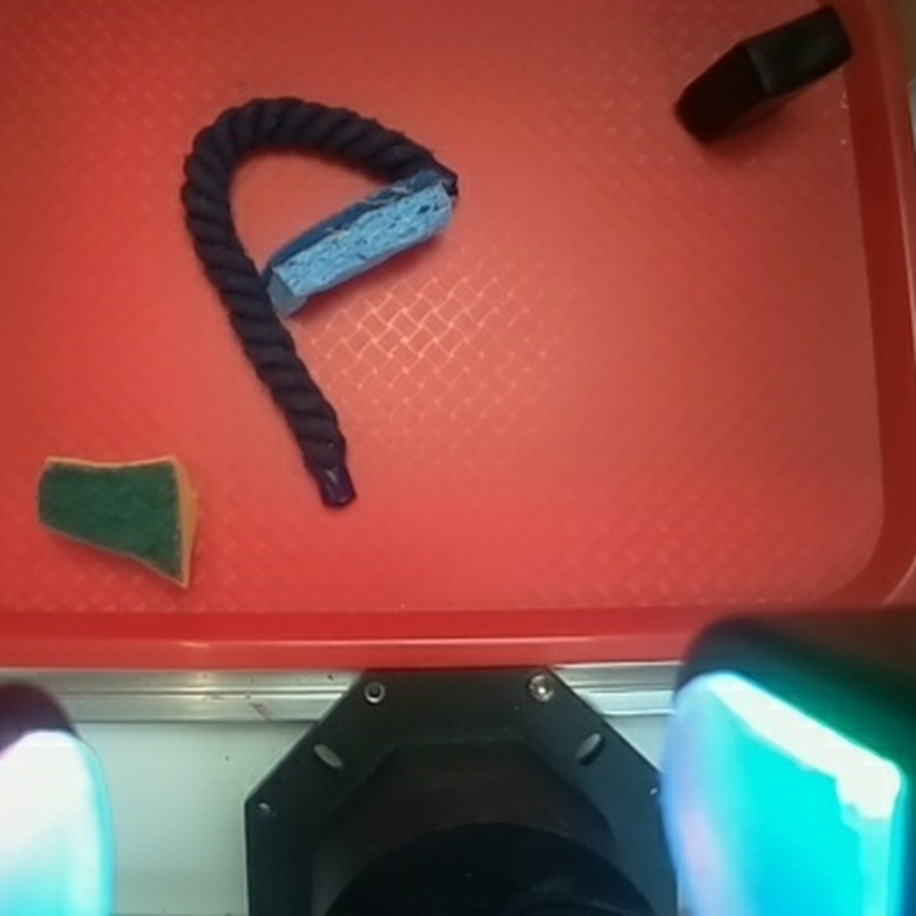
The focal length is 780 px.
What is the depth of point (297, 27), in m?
0.306
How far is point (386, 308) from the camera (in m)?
0.300
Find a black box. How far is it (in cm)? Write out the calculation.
Location: (764, 73)
Edges: (682, 121), (842, 23)
Size in pixels = √((842 − 682)² + (121 − 23)²) = 188 px
Physical size ≈ 6.4 cm
Depth = focal length × physical size / size in pixels = 780 × 6.4 / 188 = 26.6 cm
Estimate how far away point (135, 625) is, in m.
0.284
